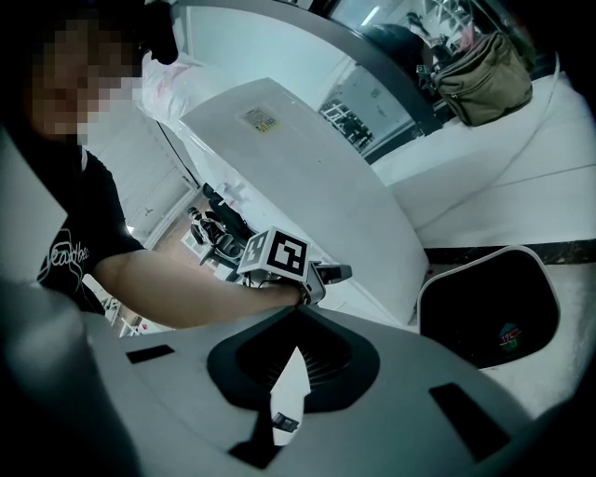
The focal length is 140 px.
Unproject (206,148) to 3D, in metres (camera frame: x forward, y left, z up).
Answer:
(0.203, 0.166, 0.158)

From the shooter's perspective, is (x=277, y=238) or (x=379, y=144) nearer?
(x=277, y=238)

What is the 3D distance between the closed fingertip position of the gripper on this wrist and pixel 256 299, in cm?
7.0

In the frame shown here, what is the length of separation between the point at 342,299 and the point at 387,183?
1.931 ft

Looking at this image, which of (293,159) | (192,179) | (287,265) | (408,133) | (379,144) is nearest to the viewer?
(287,265)

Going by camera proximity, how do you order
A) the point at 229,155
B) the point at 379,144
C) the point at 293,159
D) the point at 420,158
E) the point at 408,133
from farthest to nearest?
1. the point at 379,144
2. the point at 408,133
3. the point at 420,158
4. the point at 293,159
5. the point at 229,155

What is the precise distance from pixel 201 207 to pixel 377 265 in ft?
12.89

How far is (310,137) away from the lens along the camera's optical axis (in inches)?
10.65

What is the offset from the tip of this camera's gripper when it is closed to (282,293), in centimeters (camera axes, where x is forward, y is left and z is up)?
(6.7, 1.3, -2.2)

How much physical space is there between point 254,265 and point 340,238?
17.8 cm

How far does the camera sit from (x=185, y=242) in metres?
2.79

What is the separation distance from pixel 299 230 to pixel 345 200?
12.3cm

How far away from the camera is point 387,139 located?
1.658 feet

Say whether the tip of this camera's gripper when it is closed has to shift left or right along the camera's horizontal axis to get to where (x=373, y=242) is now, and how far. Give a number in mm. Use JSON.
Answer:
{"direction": "right", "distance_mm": 187}

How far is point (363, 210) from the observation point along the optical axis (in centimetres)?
30.6

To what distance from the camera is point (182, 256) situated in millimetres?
2820

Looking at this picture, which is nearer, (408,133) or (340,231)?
(340,231)

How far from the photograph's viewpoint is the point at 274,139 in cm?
23.9

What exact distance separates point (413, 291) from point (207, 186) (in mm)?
1538

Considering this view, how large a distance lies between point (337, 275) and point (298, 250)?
96mm

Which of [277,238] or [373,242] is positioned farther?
[373,242]

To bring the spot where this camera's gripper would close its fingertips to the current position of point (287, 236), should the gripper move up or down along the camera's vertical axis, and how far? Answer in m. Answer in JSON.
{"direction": "up", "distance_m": 0.053}

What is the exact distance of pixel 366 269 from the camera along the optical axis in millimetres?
297

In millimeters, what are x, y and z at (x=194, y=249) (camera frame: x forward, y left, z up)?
(2816, 2401, -307)

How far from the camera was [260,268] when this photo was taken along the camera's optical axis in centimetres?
15.9

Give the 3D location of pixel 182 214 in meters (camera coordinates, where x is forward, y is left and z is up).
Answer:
(2.956, 2.907, 0.535)

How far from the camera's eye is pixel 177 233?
286.1 centimetres
